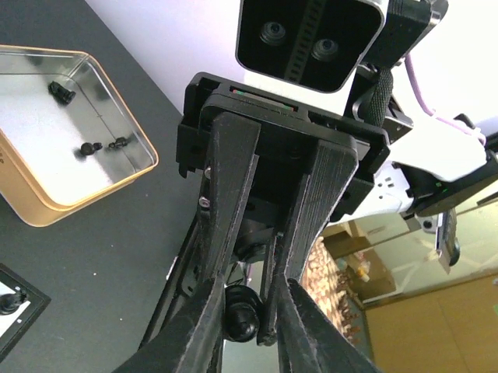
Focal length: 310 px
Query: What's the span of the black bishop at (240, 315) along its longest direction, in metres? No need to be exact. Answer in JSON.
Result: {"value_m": 0.02}
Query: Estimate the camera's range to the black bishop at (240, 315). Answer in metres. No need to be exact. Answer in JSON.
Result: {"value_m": 0.10}
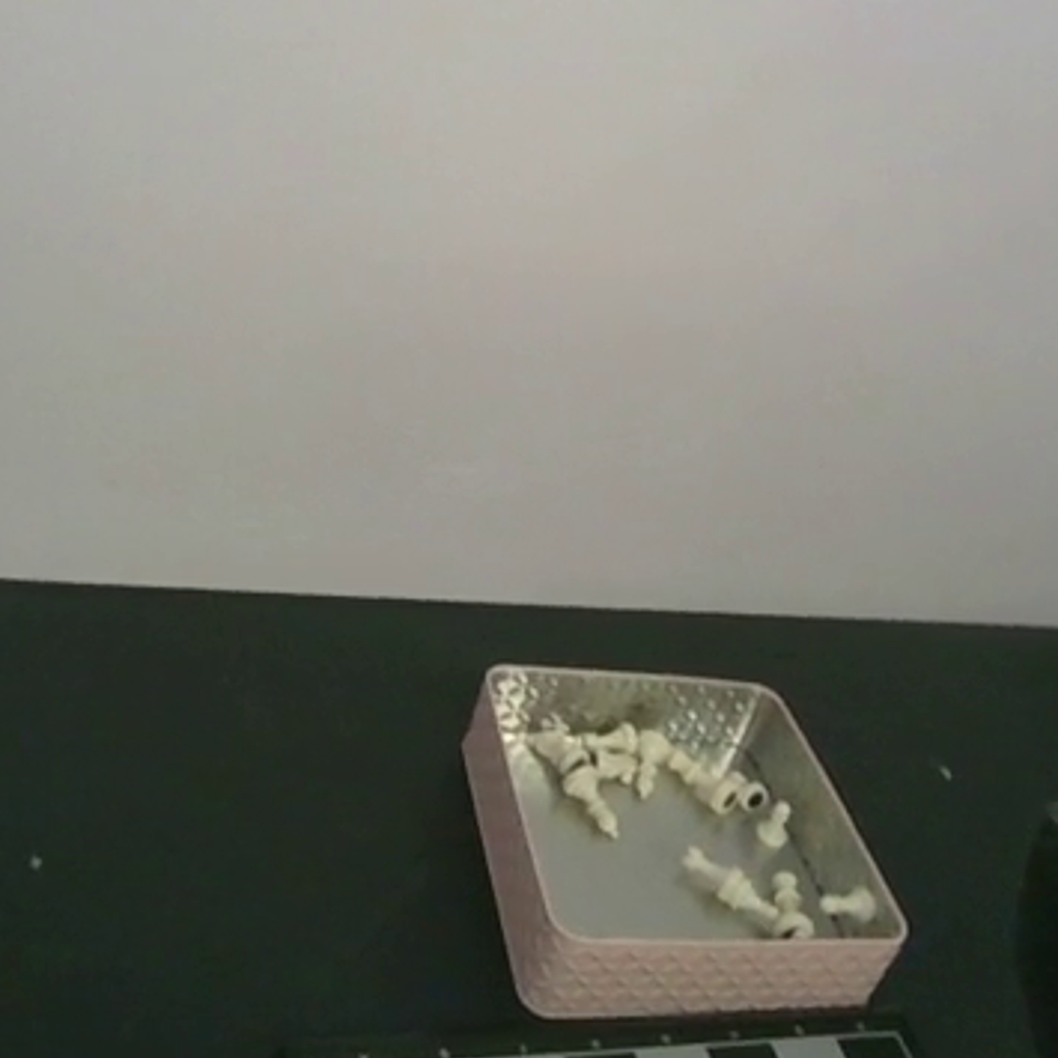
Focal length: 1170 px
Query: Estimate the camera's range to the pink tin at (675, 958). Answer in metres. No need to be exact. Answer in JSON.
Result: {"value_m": 0.48}
